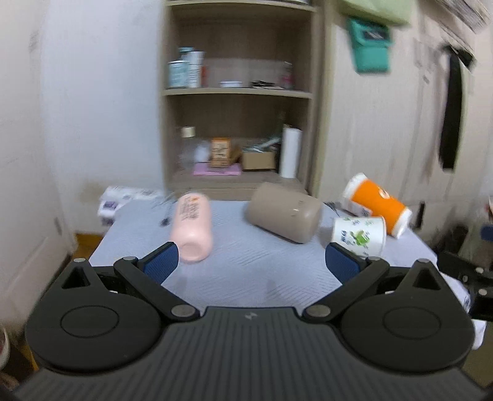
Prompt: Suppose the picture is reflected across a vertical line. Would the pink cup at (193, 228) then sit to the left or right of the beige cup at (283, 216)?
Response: Right

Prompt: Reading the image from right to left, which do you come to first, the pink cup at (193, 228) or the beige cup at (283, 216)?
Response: The beige cup

